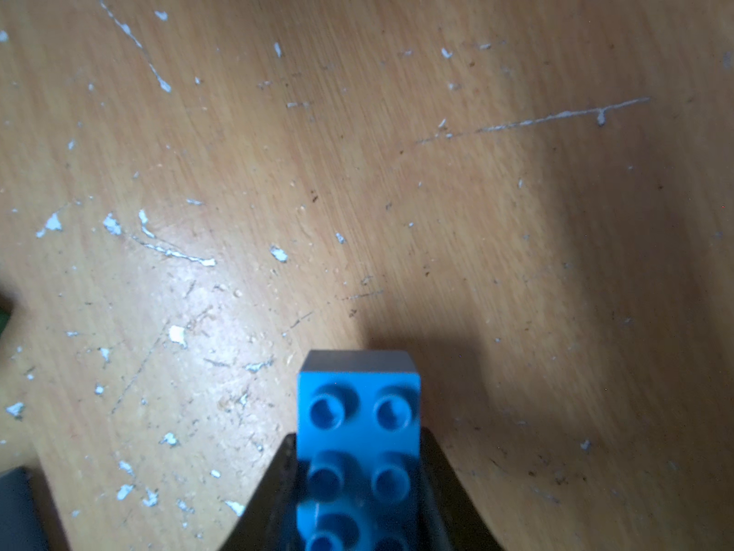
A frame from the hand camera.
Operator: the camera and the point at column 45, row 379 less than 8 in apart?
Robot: Yes.
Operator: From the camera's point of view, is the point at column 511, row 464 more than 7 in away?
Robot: No.
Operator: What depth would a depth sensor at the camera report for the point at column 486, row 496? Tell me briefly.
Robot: It's 4.9 in away.
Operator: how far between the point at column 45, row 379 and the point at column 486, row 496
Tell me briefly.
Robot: Best guess: 7.4 in.
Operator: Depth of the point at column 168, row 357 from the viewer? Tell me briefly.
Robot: Somewhere near 4.8 in.
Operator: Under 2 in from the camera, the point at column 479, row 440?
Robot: No.
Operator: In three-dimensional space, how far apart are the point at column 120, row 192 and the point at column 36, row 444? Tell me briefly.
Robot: Approximately 4.3 in.
